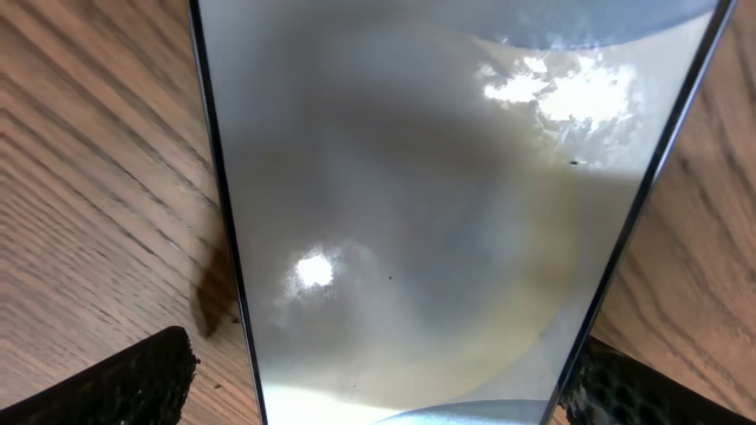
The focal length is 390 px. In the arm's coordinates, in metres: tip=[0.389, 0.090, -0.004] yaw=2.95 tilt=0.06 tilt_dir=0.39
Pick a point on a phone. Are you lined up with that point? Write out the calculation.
Phone: at (442, 130)
Where the gripper would land: (375, 344)
Offset right in the image ≈ 0.012 m
Offset up in the image ≈ 0.054 m
Image right, in the arm's axes = (cos(yaw), sin(yaw)) = (cos(2.95), sin(2.95)) = (-0.982, 0.190)
Image up, in the arm's axes = (-sin(yaw), cos(yaw)) = (-0.190, -0.982)
Move = offset right × image right + offset up × image up = 0.012 × (-0.982, 0.190) + 0.054 × (-0.190, -0.982) = (-0.022, -0.051) m
Goal = tip + move = (0.389, 0.090) + (-0.022, -0.051) = (0.367, 0.039) m
Distance to move = √((-0.022)² + (-0.051)²) = 0.056 m
Lined up (within 0.02 m)? 0.056 ≥ 0.02, so no
